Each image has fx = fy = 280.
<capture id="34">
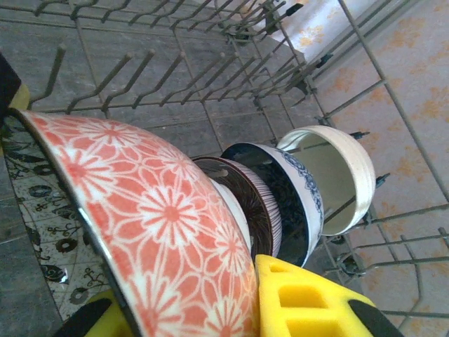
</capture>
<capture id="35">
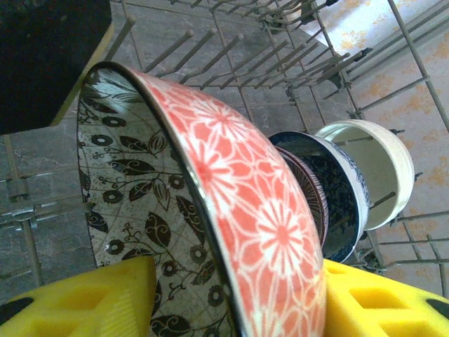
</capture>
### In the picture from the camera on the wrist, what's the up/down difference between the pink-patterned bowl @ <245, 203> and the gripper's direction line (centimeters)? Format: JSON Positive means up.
{"up_cm": 4.0}

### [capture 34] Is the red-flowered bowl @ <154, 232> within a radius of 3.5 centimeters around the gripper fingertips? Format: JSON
{"estimate": false}

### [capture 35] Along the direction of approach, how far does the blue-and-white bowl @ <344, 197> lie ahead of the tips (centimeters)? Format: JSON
{"estimate_cm": 11.5}

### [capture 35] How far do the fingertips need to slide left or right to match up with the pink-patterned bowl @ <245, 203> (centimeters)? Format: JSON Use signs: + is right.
{"right_cm": 0.4}

